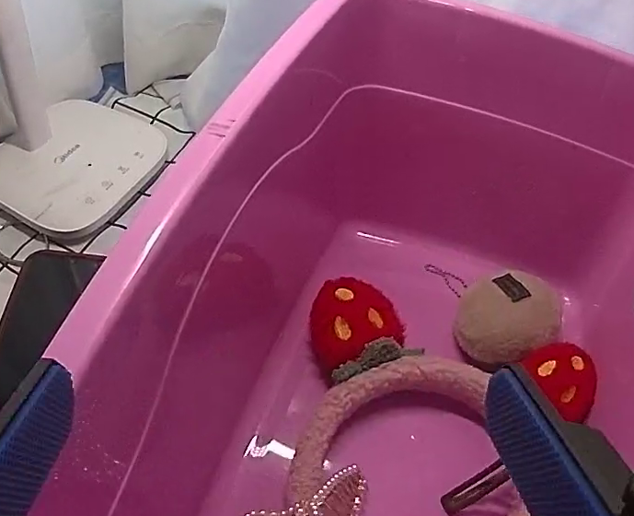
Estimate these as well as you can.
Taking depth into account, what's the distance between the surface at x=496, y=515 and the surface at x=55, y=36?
477 millimeters
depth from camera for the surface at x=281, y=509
283 millimeters
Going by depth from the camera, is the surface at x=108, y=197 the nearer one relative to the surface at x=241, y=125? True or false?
false
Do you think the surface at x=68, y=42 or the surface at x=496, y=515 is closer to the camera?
the surface at x=496, y=515
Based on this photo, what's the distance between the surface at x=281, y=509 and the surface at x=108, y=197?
250 millimeters
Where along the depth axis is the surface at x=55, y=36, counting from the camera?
410 millimeters
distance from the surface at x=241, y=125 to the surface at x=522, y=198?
220 millimeters
